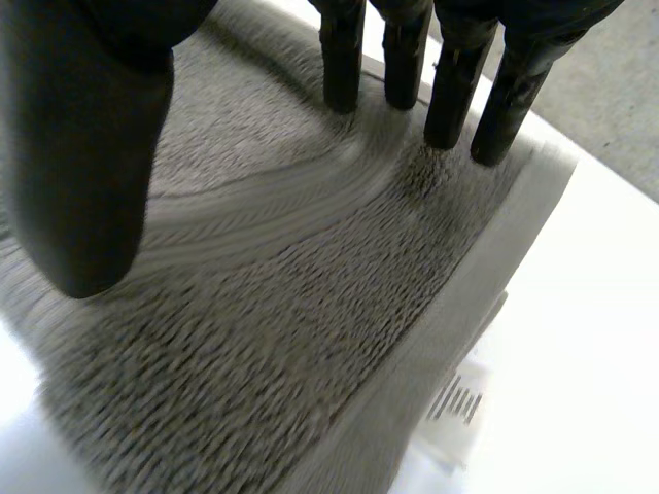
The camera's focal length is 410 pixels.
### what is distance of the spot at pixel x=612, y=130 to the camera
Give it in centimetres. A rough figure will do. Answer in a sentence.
The spot at pixel x=612, y=130 lies at roughly 47 cm from the camera.

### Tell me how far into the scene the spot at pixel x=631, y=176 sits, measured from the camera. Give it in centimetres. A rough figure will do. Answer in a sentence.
In camera coordinates, the spot at pixel x=631, y=176 has a depth of 47 cm.

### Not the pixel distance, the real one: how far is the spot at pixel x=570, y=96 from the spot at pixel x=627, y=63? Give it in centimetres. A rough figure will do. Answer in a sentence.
The straight-line distance between the spot at pixel x=570, y=96 and the spot at pixel x=627, y=63 is 6 cm.

